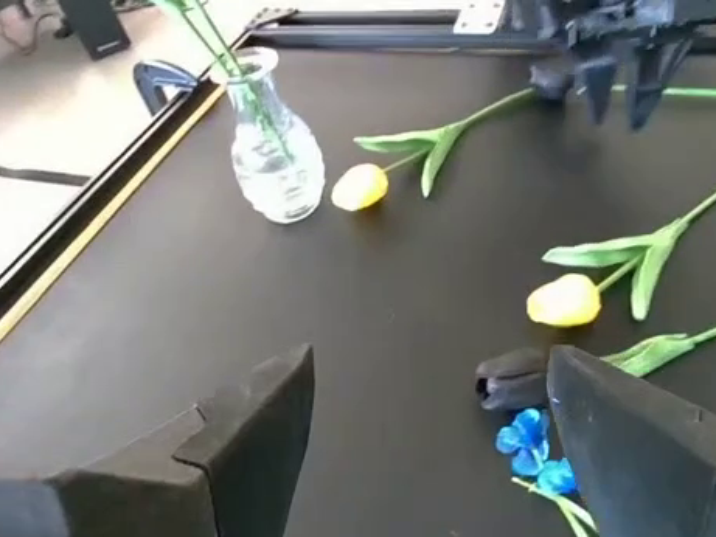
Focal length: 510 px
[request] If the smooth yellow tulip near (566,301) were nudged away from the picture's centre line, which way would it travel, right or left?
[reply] right
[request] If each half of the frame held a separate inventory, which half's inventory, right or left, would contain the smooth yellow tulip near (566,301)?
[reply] right
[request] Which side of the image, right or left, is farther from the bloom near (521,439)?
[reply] left
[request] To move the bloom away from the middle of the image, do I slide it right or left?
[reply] right
